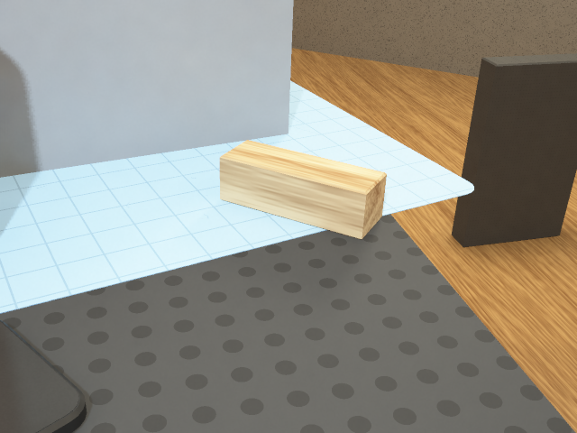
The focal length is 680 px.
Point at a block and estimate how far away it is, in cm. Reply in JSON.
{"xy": [303, 188], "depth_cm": 35.8}
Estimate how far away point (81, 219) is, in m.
0.364
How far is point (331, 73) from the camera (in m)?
3.455
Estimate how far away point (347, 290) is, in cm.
31.5
